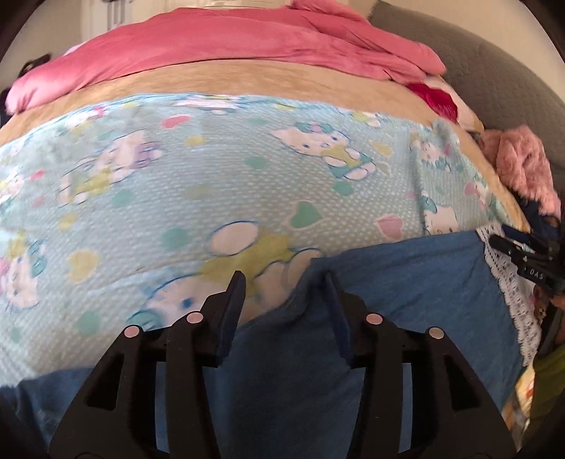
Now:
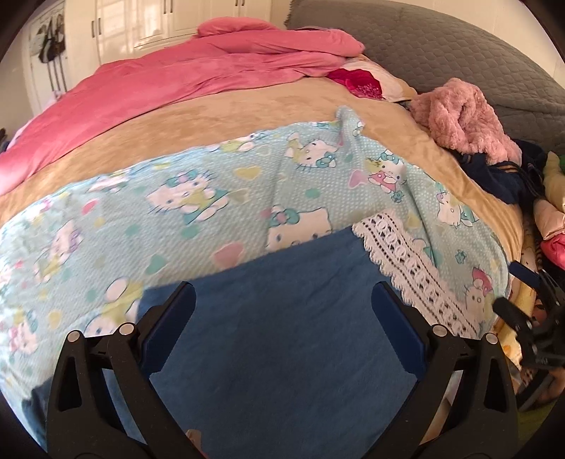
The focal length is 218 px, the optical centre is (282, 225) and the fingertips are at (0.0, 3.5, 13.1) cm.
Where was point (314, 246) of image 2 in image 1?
[460, 239]
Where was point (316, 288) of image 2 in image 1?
[466, 278]
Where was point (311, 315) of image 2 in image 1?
[467, 302]
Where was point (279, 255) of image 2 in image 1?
[441, 239]
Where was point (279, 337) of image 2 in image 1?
[452, 322]
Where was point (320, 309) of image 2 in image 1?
[471, 298]
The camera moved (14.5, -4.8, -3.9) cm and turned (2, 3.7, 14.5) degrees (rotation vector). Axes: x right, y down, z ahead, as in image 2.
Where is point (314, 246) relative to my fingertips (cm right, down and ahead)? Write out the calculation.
Match in image 1: (460, 239)
Lens distortion: too large to triangulate
Depth ≈ 22.9 cm
Right of the camera = (x − centre x) × depth / focal length = (314 − 282) × 22.9 / 218 = 3.4 cm
Down from the camera = (y − centre y) × depth / focal length = (246 − 225) × 22.9 / 218 = 2.2 cm
From the fingertips = (right, down, depth) − fingertips = (3.4, 2.2, 22.9) − (0.0, 3.5, 13.1) = (3.4, -1.3, 9.8) cm
Would the fingertips close on that exact spot? no
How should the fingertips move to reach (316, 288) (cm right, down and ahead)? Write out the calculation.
Match in image 1: (466, 278)
Lens distortion: too large to triangulate
Depth ≈ 19.9 cm
Right of the camera ≈ 3.3 cm
Down from the camera ≈ 5.9 cm
From the fingertips = (right, down, depth) − fingertips = (3.3, 5.9, 19.9) − (0.0, 3.5, 13.1) = (3.3, 2.4, 6.8) cm
Would the fingertips close on that exact spot? no
